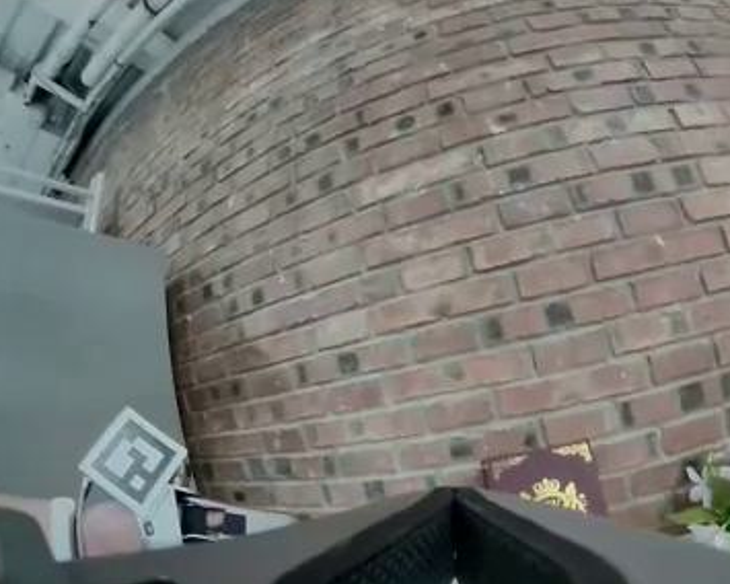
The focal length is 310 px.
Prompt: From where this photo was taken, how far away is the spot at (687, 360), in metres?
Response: 0.291 m.

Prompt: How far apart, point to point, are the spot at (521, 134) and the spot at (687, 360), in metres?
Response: 0.463 m.

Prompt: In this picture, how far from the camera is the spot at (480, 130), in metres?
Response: 0.504 m.

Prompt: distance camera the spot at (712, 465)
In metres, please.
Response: 0.199 m.

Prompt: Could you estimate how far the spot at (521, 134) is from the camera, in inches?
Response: 18.5 in.

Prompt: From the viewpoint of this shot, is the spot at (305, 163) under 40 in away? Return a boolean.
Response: True

